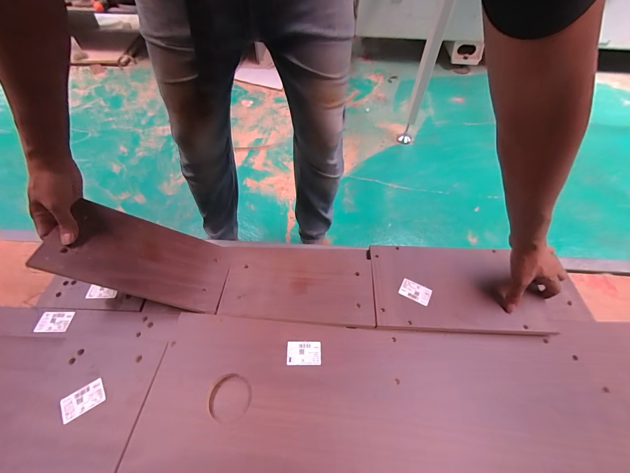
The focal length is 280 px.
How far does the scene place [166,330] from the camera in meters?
0.544

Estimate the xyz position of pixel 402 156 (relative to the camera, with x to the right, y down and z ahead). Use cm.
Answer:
(44.7, -40.5, 143.8)

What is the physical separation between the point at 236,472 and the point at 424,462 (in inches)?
11.07

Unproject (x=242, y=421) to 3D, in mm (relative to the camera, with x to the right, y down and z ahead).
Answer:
(-117, 297, 455)

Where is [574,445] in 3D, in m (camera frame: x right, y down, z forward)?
(0.405, 0.325, 0.441)

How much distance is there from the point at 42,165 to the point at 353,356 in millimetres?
617

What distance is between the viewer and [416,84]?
1.261 metres

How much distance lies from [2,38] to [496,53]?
595 millimetres

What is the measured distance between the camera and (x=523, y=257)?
507 mm

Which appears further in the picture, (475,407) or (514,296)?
(514,296)

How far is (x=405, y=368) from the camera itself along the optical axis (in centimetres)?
51.0

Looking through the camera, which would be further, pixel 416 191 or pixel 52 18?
pixel 416 191

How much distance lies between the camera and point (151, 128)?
1493 millimetres

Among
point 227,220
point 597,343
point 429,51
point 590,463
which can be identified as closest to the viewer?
point 590,463

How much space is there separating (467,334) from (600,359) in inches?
9.17

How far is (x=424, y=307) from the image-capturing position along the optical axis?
573 millimetres

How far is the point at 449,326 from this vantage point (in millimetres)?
554

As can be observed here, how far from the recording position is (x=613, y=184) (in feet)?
4.615

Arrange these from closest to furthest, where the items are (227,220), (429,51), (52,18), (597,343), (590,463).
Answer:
1. (52,18)
2. (590,463)
3. (597,343)
4. (227,220)
5. (429,51)

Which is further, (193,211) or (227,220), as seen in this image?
(193,211)

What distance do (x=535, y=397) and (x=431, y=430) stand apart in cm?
19.4

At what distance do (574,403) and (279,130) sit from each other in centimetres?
150.9

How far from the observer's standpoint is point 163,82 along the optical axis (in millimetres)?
537
